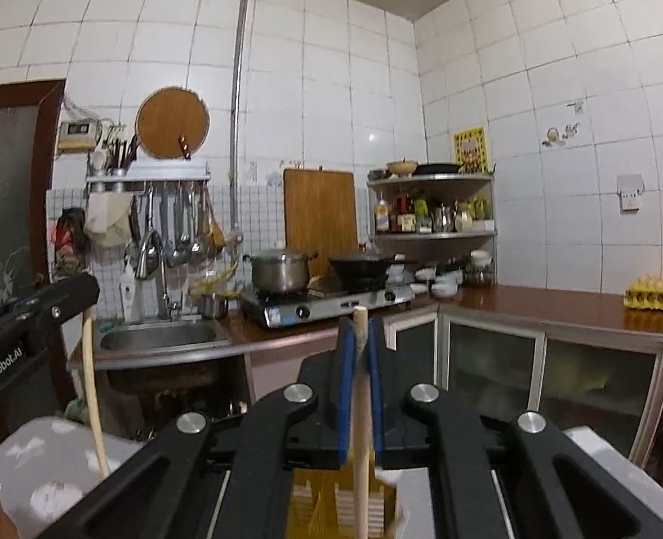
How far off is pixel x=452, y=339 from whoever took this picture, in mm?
Its depth is about 1565 millimeters.
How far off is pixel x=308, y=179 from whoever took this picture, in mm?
Its depth is about 1821 millimeters.
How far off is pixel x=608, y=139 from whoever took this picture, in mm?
Its depth is about 1190 millimeters.
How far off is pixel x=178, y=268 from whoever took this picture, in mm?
Its depth is about 1485 millimeters.
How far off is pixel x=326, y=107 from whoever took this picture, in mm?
Its depth is about 1871 millimeters.
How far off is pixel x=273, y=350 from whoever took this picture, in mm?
Its depth is about 1216 millimeters.
